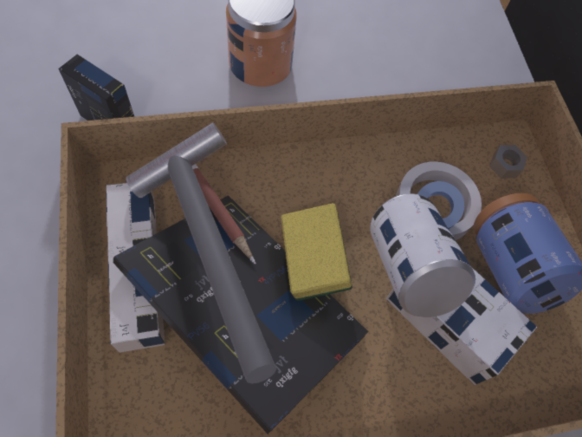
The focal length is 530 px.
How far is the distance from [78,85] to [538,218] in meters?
0.528

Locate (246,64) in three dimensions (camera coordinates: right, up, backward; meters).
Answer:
(-0.057, 0.198, -0.683)

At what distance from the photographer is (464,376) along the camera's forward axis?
56.0 centimetres

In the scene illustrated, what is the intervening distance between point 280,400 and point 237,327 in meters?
0.110

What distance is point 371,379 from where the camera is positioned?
1.816 ft

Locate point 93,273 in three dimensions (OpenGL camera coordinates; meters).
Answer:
(-0.215, -0.060, -0.587)

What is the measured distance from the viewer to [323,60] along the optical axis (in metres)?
0.752

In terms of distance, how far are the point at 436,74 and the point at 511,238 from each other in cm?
31.2

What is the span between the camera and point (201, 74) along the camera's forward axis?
2.380 feet

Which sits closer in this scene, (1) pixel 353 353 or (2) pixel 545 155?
(1) pixel 353 353

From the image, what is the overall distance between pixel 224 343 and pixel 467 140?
424mm

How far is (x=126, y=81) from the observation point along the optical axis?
71.1 cm

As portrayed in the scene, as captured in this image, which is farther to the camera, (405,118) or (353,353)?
(405,118)

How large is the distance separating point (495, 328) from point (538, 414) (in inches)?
4.53

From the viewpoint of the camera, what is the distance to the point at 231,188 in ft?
2.118

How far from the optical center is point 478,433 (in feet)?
1.757

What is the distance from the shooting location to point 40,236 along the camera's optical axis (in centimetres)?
60.6

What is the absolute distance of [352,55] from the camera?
29.93 inches

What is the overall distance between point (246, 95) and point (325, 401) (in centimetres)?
40.5

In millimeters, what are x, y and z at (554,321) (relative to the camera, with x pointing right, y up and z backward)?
(305, -119, -595)
